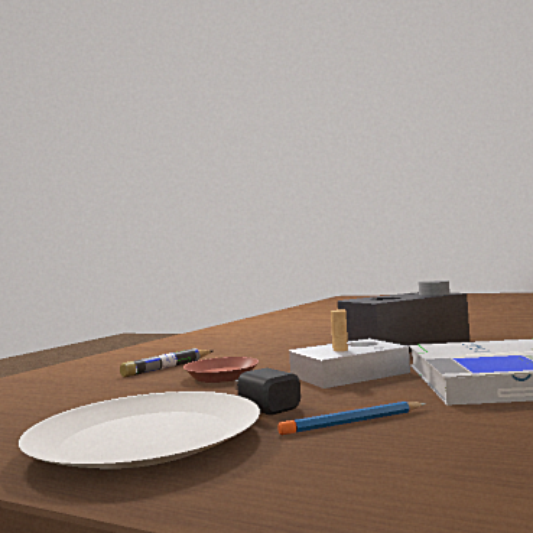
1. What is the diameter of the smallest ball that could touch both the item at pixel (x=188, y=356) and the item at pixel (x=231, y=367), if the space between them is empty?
about 4.3 centimetres
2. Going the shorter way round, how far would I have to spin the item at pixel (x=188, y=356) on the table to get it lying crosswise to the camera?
about 46 deg
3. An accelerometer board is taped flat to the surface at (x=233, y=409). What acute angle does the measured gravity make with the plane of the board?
about 64 deg
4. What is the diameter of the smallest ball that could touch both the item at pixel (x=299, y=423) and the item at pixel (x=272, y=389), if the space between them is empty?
about 3.3 centimetres
